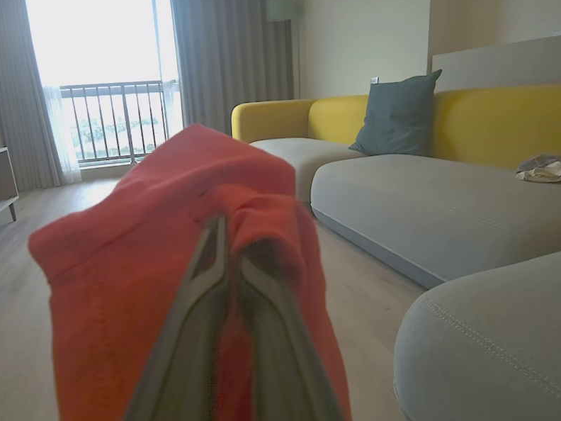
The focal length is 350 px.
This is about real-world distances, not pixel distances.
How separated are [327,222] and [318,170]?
0.884 feet

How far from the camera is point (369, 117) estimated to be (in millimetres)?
2011

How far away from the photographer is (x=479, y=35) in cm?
212.6

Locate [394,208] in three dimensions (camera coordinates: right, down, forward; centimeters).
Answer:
(39.8, -0.9, 128.5)

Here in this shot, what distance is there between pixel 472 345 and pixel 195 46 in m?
3.489

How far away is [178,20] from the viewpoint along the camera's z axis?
10.372 feet

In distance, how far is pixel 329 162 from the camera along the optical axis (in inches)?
74.77

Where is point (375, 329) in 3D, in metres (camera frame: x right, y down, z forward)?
(0.276, 0.353, 1.094)

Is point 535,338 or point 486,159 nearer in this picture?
point 535,338

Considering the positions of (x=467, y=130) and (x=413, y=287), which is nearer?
(x=413, y=287)

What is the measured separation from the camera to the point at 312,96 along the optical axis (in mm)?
3527

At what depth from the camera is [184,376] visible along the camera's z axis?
0.060 meters

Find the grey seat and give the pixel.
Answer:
(558, 337)

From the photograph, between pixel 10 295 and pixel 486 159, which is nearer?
pixel 10 295

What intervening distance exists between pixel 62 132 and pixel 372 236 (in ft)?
9.785

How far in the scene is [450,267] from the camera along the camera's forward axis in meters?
1.090

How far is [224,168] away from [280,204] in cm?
2.2

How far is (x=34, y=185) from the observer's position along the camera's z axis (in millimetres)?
2963
